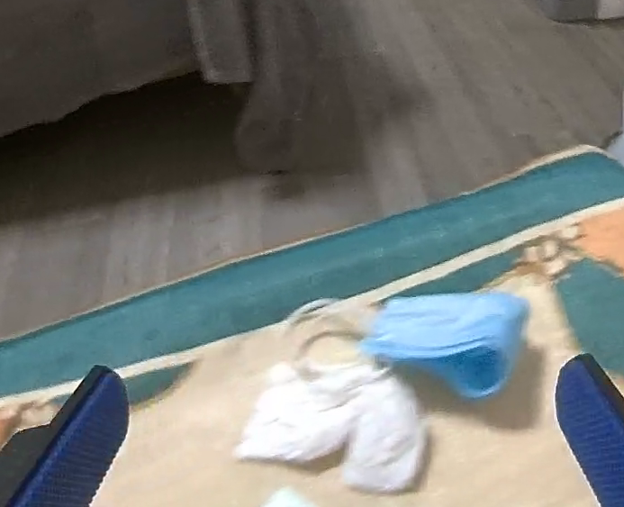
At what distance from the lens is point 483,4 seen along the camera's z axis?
0.989 m

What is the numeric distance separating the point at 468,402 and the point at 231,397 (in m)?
0.124

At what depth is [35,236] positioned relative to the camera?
763 millimetres

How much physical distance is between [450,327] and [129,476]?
0.187 m

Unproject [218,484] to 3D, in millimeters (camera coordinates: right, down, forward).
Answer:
(-49, 118, 264)

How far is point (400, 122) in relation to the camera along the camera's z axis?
2.575 feet

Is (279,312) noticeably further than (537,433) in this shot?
Yes

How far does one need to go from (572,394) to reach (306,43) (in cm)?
76.6

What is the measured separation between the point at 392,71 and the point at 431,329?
69.8 cm

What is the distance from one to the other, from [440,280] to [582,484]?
0.450 ft

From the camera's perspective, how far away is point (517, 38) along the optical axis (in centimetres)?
88.8

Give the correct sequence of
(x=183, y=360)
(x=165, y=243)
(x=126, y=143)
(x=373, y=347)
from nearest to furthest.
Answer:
(x=373, y=347)
(x=183, y=360)
(x=165, y=243)
(x=126, y=143)

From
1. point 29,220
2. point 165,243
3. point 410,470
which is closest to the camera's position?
point 410,470

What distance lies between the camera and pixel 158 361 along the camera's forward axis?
305 mm

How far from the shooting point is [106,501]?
0.264 m

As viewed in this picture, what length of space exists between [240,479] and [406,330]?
11.4 cm

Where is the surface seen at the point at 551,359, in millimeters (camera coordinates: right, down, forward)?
(125, 57, 269)

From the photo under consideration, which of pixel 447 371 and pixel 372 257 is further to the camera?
pixel 372 257

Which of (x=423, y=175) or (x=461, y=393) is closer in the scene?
(x=461, y=393)

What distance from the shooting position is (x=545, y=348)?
0.273 meters

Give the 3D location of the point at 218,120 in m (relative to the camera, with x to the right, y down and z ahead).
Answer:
(-0.151, -0.211, 0.862)

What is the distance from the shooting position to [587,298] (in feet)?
0.925

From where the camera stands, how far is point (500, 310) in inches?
9.96
